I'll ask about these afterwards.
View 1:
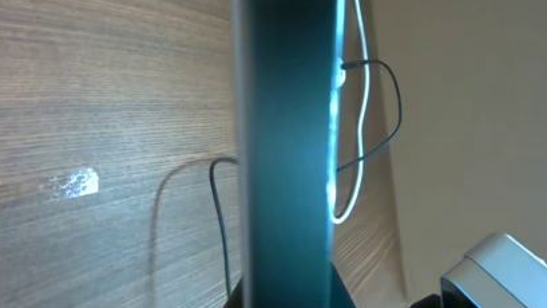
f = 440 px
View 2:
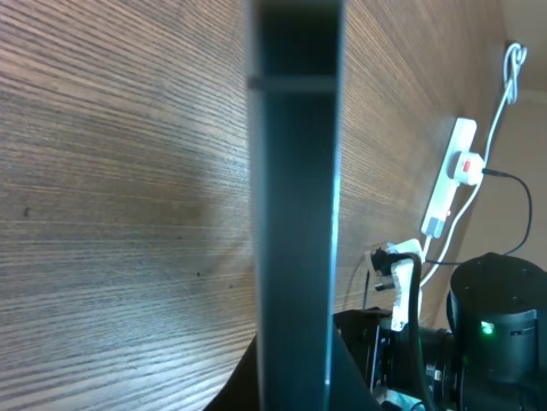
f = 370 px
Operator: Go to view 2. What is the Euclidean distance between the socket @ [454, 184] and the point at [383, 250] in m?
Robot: 0.349 meters or so.
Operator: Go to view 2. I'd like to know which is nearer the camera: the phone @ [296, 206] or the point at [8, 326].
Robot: the phone @ [296, 206]
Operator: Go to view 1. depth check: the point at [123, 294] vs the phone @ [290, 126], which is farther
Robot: That's the point at [123, 294].
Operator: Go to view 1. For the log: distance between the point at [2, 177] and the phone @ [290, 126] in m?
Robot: 0.273 meters
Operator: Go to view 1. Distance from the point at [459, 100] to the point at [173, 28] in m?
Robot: The distance is about 0.651 meters.
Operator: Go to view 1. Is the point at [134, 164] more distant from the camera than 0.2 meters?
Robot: Yes.
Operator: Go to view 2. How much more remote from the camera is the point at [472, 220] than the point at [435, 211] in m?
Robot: Depth difference is 0.312 meters.
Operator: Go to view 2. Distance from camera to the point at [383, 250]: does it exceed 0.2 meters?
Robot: Yes.
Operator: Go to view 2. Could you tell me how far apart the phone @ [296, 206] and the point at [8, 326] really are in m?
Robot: approx 0.173 meters
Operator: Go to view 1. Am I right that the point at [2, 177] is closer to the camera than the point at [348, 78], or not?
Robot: Yes.
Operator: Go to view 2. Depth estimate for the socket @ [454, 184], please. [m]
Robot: The socket @ [454, 184] sits about 0.594 meters away.
